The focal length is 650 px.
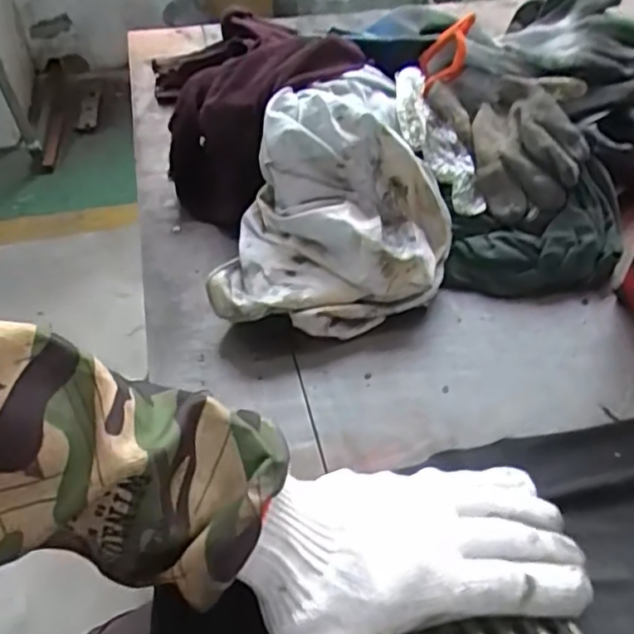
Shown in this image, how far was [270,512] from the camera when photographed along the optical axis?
1.042ft

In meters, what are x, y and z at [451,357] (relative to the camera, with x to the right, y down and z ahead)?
(0.099, 0.030, 0.479)

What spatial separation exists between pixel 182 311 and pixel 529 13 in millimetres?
519

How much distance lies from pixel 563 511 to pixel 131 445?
0.254 m

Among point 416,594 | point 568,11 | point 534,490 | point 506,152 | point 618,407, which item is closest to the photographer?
point 416,594

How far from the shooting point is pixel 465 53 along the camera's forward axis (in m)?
0.633

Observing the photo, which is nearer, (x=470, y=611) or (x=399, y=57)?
(x=470, y=611)

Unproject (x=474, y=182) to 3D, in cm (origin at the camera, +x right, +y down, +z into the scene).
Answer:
(13.9, -11.9, 57.3)

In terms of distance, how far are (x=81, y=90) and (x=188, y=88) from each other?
1.681 m

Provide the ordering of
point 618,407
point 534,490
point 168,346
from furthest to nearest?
point 168,346
point 618,407
point 534,490

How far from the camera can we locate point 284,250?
51.1cm

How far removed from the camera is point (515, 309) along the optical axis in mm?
515

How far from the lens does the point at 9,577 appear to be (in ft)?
3.450

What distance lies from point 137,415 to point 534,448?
0.828ft

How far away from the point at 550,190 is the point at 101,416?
1.385 ft

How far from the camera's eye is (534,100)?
575mm

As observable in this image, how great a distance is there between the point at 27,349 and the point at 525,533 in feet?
0.865

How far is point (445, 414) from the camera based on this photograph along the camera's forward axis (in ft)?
1.444

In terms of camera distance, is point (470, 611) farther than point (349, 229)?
No

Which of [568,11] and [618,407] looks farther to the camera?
[568,11]

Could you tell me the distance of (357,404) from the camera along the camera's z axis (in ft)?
1.464

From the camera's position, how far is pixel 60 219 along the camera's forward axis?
1685mm

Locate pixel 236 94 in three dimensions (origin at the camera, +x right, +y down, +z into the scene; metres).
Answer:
(-0.073, -0.202, 0.589)
